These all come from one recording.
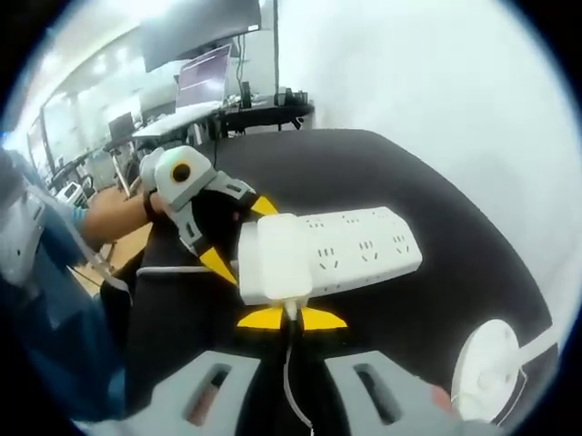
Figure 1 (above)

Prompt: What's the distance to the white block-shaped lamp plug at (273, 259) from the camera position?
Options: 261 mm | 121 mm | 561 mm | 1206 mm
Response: 121 mm

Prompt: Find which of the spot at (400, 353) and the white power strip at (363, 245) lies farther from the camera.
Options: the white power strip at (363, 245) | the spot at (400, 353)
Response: the white power strip at (363, 245)

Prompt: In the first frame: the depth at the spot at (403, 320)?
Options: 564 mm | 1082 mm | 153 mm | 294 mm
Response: 153 mm

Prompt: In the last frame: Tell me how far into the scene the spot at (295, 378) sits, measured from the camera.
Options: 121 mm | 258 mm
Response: 121 mm

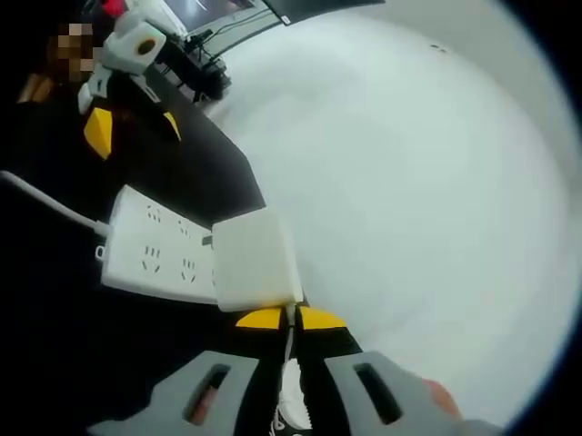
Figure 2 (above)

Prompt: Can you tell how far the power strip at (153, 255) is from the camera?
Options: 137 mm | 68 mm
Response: 137 mm

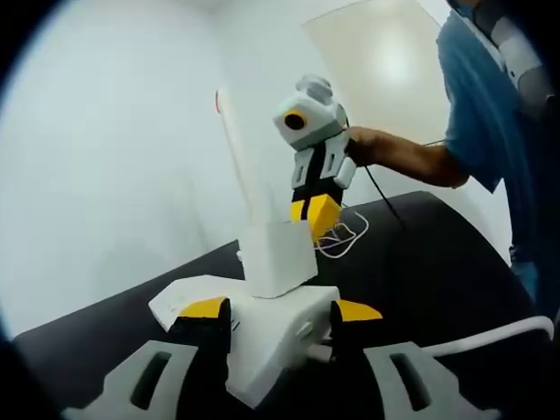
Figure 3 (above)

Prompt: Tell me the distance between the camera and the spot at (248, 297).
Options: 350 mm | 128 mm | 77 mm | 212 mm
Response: 128 mm

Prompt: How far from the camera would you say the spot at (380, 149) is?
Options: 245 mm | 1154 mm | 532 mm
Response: 245 mm

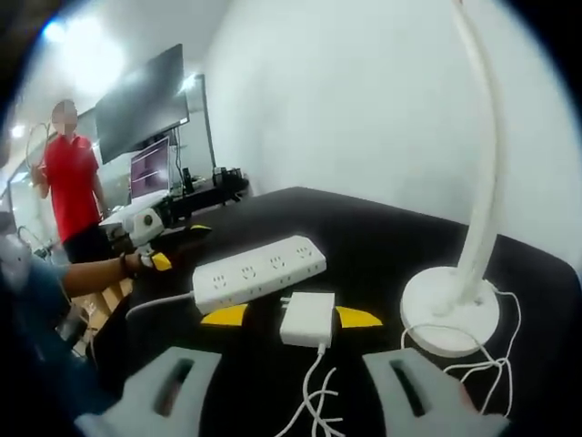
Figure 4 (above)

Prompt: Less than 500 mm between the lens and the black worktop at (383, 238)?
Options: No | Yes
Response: Yes

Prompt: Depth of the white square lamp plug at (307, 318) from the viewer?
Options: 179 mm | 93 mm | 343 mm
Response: 179 mm

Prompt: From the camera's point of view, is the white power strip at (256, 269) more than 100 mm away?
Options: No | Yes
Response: Yes

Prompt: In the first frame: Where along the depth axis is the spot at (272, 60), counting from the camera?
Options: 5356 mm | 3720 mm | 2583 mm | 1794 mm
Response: 1794 mm

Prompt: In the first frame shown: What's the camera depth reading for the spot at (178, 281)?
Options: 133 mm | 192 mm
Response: 192 mm

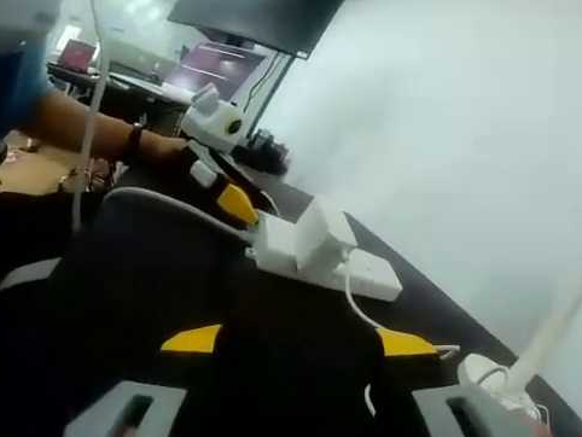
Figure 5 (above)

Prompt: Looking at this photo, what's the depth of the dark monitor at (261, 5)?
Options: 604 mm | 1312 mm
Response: 604 mm

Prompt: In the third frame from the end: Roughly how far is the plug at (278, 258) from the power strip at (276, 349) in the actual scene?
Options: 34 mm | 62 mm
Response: 62 mm

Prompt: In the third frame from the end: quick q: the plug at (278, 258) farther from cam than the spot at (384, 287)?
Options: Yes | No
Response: No

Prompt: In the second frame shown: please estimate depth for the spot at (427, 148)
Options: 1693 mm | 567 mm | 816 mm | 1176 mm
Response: 567 mm

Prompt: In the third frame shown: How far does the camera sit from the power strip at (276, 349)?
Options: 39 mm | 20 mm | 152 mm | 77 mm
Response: 77 mm

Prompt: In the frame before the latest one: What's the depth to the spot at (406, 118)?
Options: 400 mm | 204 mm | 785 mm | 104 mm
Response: 400 mm

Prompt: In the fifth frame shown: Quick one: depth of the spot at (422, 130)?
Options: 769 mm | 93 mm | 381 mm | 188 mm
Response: 769 mm

